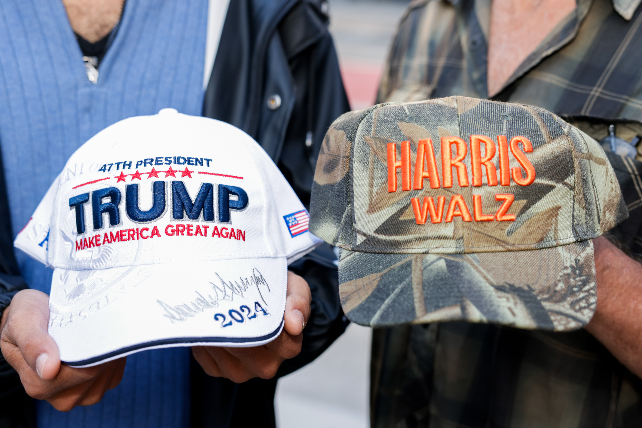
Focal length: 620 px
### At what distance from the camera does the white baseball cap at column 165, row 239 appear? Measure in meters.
~0.448 m

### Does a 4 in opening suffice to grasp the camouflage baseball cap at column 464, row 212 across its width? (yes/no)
no

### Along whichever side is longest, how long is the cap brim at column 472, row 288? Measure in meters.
~0.181 m

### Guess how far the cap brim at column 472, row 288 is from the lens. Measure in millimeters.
~436 mm

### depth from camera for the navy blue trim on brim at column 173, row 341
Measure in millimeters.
~413 mm

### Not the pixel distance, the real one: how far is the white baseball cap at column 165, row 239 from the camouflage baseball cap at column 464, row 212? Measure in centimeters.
~21.7 cm

